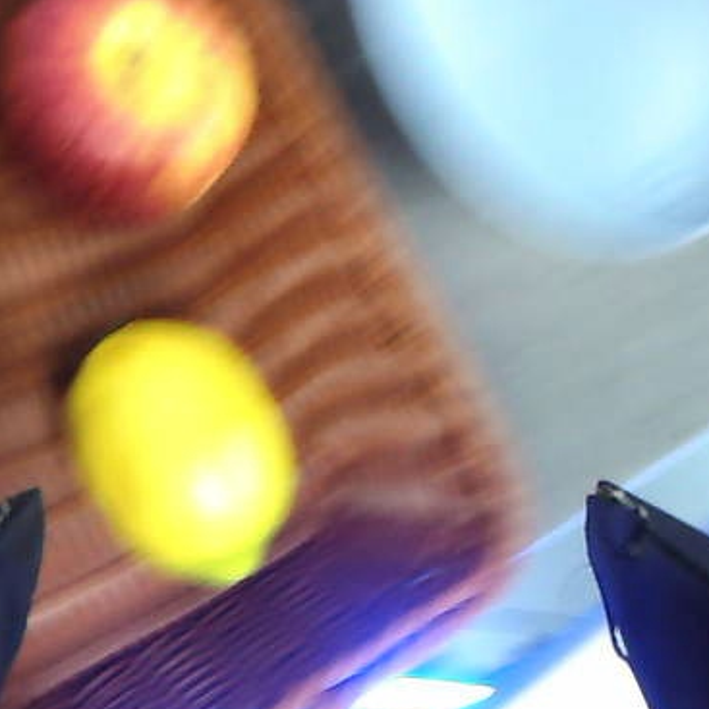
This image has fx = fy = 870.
Question: The basket near x=325, y=358 is the destination. Which way should the lemon near x=180, y=449 be pushed: left or right?
Answer: right

Question: Would going 5.7 centimetres forward take the gripper's fingertips beyond the lemon near x=180, y=449? Return a boolean.
Answer: False

